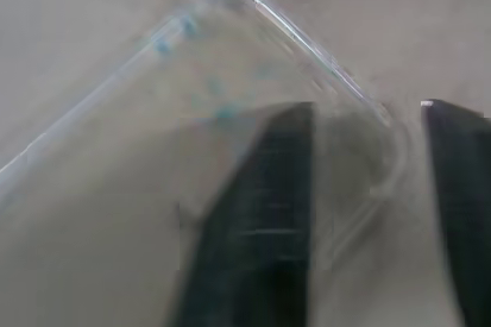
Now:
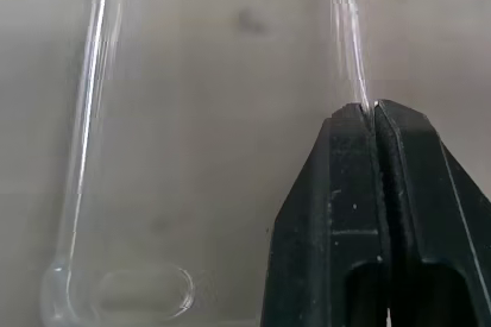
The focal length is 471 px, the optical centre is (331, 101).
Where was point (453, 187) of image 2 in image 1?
on the gripper
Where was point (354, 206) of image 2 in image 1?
on the gripper
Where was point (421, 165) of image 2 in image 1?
on the gripper
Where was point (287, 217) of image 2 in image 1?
on the gripper
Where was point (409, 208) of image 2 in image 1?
on the gripper
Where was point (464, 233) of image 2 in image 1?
on the gripper
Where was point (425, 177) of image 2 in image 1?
on the gripper
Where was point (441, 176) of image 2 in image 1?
on the gripper
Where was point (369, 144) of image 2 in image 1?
on the gripper
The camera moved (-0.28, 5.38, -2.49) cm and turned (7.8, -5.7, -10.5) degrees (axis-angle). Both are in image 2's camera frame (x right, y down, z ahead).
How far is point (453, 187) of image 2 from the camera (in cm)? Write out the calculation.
Same point in image 1: it moves with the camera, so can't triangulate
Estimated depth ≈ 6.5 cm
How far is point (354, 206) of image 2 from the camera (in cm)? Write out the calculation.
Same point in image 1: it moves with the camera, so can't triangulate
Estimated depth ≈ 6.3 cm
